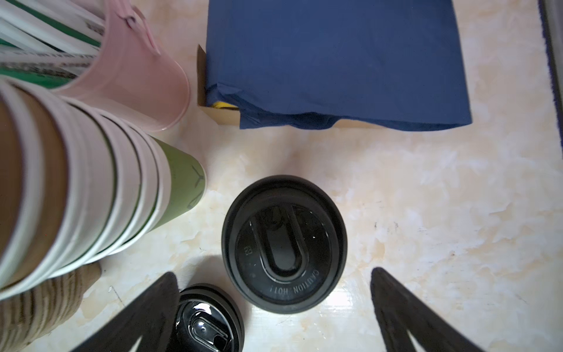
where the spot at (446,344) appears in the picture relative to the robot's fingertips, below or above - below
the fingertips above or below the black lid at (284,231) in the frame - below
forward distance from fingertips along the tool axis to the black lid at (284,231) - 3.6 cm
